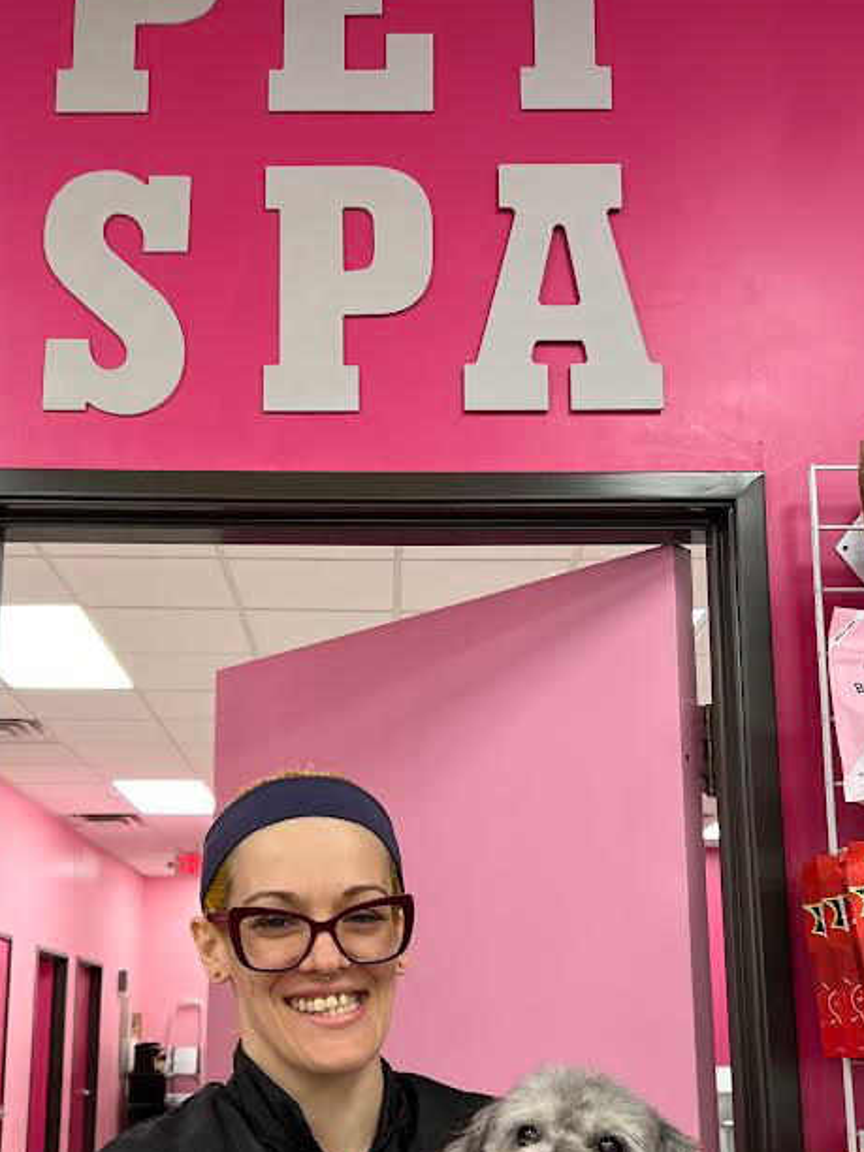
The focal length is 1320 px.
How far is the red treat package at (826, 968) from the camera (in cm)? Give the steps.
Edges: (816, 858), (846, 1057)
Physical size ≈ 25.6 cm
Size in the image = sqrt((846 - 816)^2 + (1057 - 858)^2) = 201 px
Distance from the camera = focal length * physical size / size in the image = 1320 * 25.6 / 201 = 168.1 cm
